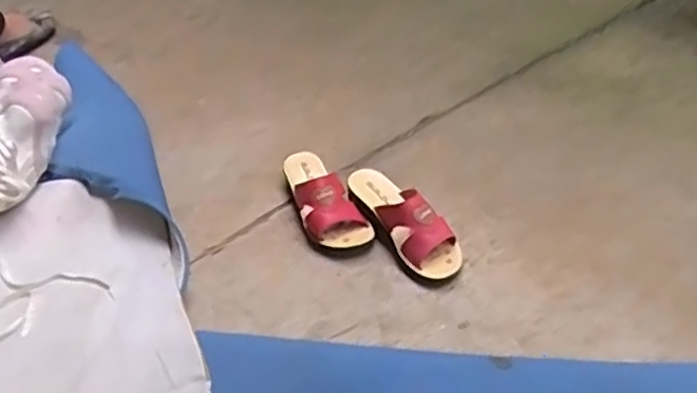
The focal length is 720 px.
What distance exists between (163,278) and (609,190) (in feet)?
2.186

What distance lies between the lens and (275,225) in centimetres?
110.0

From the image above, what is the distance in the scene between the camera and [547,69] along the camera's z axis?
4.518 feet

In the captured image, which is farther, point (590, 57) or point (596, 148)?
point (590, 57)

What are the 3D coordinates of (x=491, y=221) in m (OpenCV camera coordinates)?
(0.212, 0.037, 1.075)

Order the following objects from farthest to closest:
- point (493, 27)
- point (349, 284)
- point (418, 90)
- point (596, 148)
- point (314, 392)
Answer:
point (493, 27), point (418, 90), point (596, 148), point (349, 284), point (314, 392)

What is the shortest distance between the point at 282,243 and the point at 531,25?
75.6cm

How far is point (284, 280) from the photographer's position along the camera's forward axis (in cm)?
101.2

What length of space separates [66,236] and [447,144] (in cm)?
62.9

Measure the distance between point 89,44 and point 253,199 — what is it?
2.033ft

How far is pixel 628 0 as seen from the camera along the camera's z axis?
1511 mm

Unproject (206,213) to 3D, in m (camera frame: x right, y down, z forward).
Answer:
(-0.225, 0.028, 1.136)

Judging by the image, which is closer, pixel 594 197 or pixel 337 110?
pixel 594 197

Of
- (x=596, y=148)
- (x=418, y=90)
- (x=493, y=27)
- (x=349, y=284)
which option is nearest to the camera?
(x=349, y=284)

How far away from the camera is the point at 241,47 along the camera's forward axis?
4.748 ft

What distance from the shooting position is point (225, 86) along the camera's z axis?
136.8cm

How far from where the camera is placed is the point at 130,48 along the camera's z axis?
1.481 m

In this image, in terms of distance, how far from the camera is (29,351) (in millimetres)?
935

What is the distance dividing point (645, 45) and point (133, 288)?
1.046m

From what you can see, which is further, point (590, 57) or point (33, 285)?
point (590, 57)

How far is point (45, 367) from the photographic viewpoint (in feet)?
3.002

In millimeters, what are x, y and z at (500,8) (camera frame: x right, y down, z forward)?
(321, -398, 1545)

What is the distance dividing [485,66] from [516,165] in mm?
299
